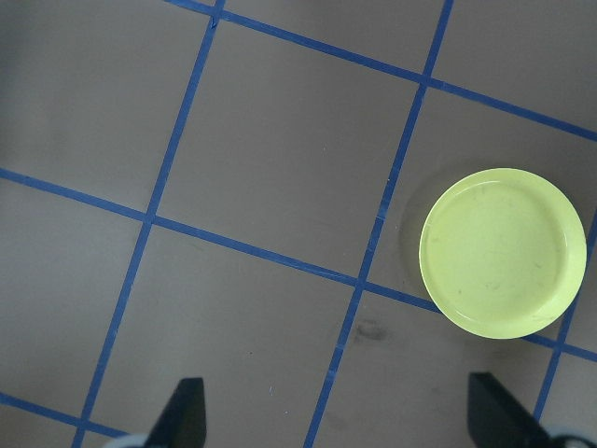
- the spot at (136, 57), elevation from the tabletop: 0.0cm
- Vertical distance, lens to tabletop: 47.6cm
